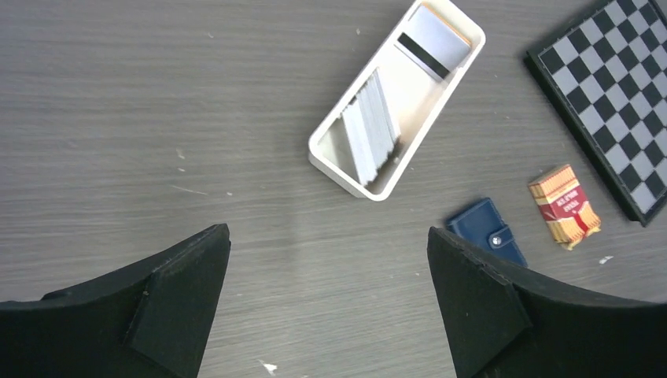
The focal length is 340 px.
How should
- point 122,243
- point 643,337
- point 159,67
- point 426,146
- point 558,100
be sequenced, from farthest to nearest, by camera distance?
point 558,100 > point 426,146 > point 159,67 > point 122,243 > point 643,337

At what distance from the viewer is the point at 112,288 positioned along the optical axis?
0.255 feet

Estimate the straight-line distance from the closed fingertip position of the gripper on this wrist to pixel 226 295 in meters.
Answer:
0.251

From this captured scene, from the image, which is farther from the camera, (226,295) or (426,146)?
(426,146)

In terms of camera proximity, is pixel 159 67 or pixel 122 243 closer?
pixel 122 243

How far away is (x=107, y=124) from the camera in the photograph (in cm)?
35.1

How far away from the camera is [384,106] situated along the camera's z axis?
38.0 centimetres

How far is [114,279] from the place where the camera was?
0.086 m

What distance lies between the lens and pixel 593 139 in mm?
503

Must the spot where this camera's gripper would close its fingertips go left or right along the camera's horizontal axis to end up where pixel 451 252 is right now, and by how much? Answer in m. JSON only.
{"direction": "right", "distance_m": 0.044}

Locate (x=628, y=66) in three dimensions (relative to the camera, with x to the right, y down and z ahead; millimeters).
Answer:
(481, -200, 548)

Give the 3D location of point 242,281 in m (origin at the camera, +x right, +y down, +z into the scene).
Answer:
(-0.097, 0.098, 0.362)

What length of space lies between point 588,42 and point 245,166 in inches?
22.21

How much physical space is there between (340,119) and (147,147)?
0.686 ft

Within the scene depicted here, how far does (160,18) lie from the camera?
15.07 inches

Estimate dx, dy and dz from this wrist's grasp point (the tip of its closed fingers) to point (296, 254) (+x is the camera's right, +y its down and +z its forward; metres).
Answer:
(-0.039, 0.055, 0.232)

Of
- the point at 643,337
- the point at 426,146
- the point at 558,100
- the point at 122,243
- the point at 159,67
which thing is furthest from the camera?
the point at 558,100

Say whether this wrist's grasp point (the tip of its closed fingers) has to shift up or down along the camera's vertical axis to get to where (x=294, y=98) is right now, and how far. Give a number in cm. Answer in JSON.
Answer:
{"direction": "up", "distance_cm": 12.9}

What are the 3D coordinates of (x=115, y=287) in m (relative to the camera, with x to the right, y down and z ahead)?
(-0.051, 0.023, 0.079)

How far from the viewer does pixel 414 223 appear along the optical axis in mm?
426

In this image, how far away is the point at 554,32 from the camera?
0.519m

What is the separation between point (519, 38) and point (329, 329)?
1.672 feet

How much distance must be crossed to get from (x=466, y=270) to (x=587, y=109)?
548mm

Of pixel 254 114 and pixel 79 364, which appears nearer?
pixel 79 364

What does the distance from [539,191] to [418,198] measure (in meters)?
0.180

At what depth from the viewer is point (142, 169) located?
1.160 feet

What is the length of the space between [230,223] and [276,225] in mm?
50
